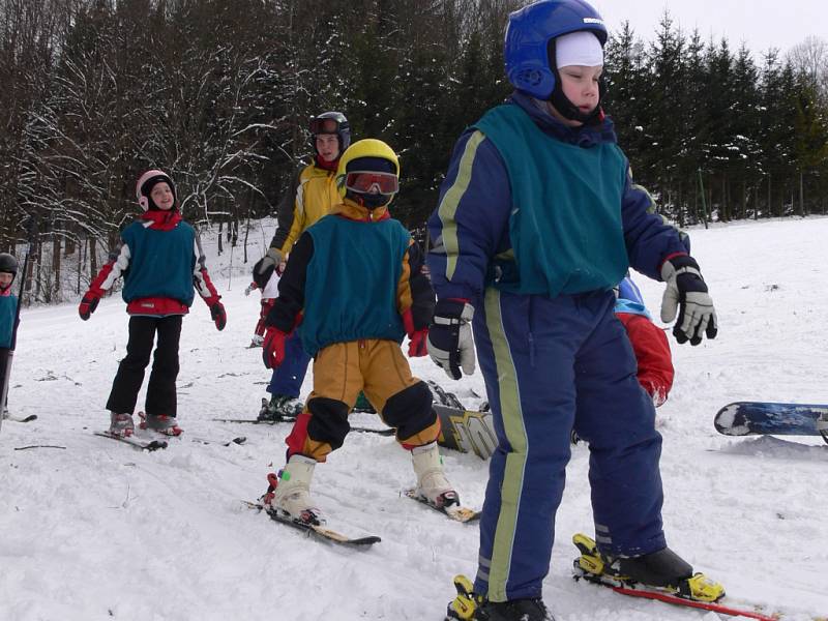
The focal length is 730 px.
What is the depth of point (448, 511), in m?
3.352
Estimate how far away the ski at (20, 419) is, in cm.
589.5
